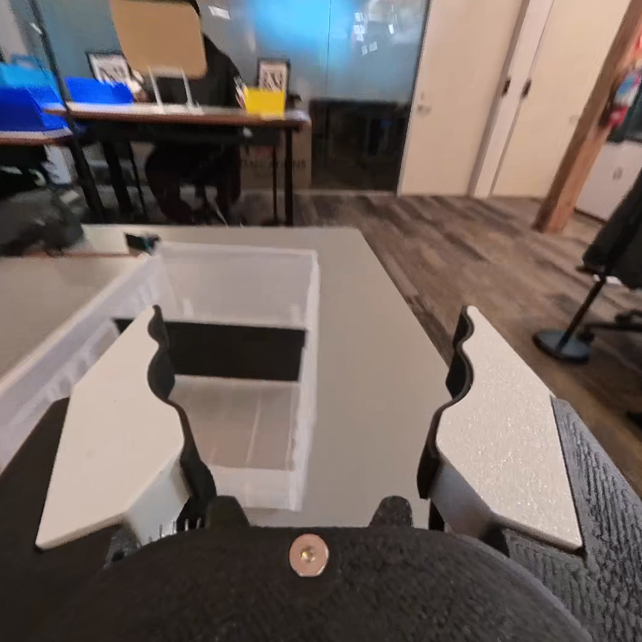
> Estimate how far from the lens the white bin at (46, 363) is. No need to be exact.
Roughly 0.25 m from the viewpoint.
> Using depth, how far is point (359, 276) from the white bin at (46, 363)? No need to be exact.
I get 0.48 m.
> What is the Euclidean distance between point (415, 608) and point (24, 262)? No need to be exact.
I'd say 0.78 m.
